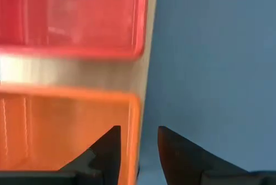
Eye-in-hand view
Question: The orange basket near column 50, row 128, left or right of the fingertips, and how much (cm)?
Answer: Roughly 11.4 centimetres to the left.

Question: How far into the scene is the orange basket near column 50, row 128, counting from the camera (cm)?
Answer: I'd estimate 25.2 centimetres.

